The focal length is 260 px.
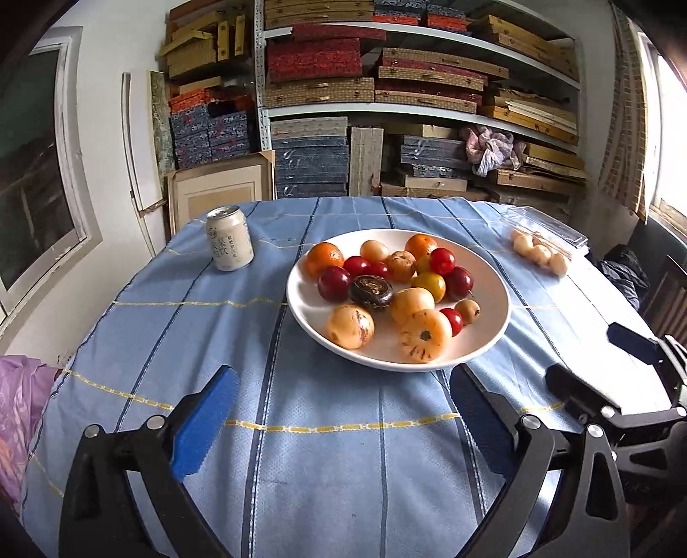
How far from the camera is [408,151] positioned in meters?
1.197

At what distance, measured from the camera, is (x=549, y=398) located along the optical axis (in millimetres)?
187

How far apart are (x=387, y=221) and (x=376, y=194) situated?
0.931 meters

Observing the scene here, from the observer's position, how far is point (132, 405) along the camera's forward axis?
19.0cm

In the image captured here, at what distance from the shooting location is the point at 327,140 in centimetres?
119.3

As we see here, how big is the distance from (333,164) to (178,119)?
3.357ft

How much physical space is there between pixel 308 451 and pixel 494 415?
0.153m

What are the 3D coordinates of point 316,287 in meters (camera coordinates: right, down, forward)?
(-0.034, -0.005, 0.322)

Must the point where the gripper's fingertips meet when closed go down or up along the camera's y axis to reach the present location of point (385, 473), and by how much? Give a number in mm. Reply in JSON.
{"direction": "down", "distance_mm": 99}

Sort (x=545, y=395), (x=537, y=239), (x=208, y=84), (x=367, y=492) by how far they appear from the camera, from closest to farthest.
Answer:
(x=367, y=492)
(x=545, y=395)
(x=537, y=239)
(x=208, y=84)

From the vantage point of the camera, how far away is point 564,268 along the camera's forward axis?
0.345 metres

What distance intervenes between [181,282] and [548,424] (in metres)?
0.514

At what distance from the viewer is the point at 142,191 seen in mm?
1051

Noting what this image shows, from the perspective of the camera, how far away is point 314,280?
0.327 metres

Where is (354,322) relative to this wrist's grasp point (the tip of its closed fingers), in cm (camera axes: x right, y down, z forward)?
(0.9, -0.7, 10.1)

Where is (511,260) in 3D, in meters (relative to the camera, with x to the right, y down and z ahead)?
(0.300, -0.055, 0.404)

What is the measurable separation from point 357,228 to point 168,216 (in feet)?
4.635

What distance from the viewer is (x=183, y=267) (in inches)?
15.85

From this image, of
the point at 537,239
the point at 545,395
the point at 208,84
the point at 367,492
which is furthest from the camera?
the point at 208,84

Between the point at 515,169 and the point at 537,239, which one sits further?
the point at 515,169

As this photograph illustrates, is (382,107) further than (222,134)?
No

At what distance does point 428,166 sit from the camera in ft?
4.009

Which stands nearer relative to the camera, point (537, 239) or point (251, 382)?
point (251, 382)

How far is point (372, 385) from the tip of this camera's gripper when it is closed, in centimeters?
11.0

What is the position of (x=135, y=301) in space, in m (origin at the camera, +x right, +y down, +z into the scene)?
(-0.342, 0.016, 0.330)

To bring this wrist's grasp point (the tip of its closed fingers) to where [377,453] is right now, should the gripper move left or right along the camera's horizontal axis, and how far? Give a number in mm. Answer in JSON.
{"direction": "right", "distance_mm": 25}

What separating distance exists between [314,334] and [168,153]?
166.0 cm
